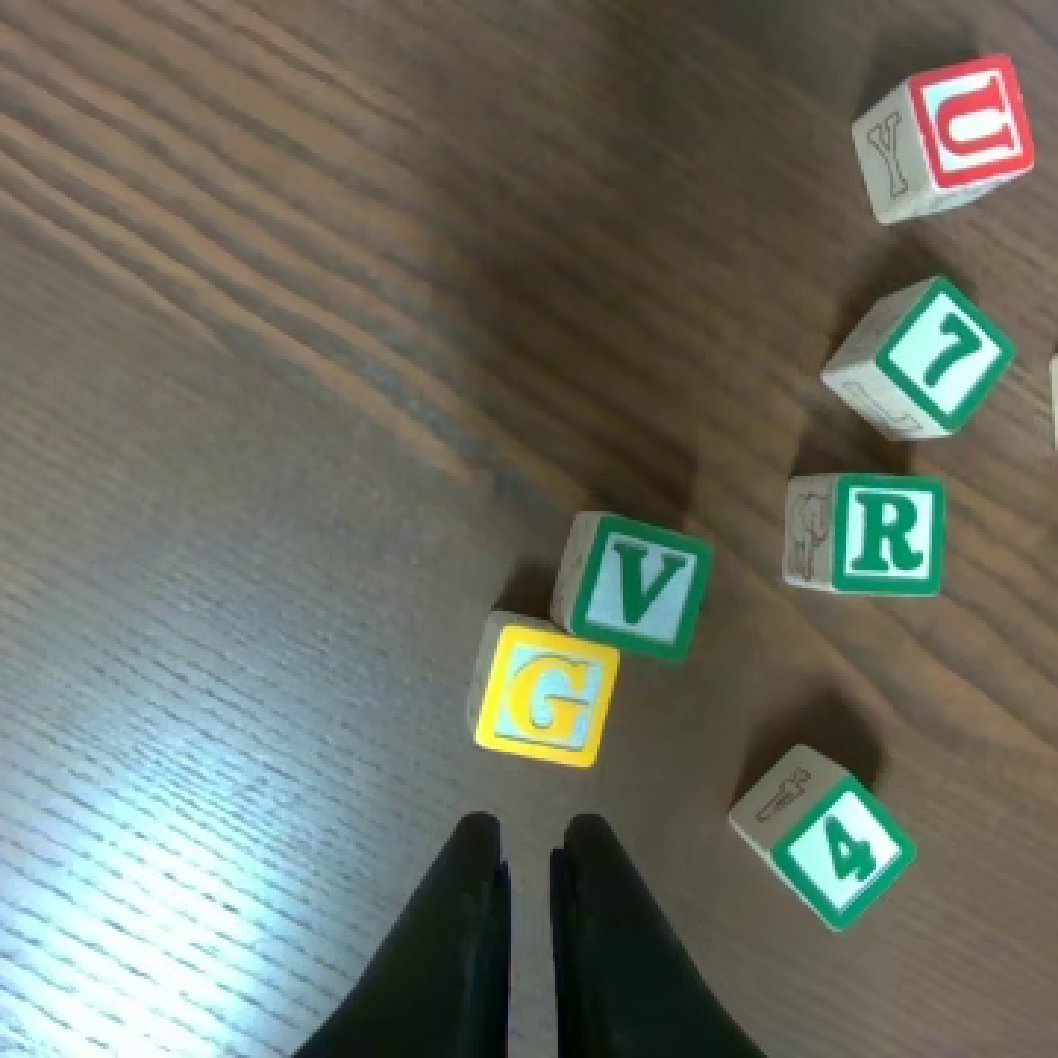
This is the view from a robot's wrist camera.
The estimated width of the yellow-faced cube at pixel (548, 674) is 3.3 centimeters.
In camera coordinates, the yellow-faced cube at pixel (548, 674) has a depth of 22.9 centimeters.
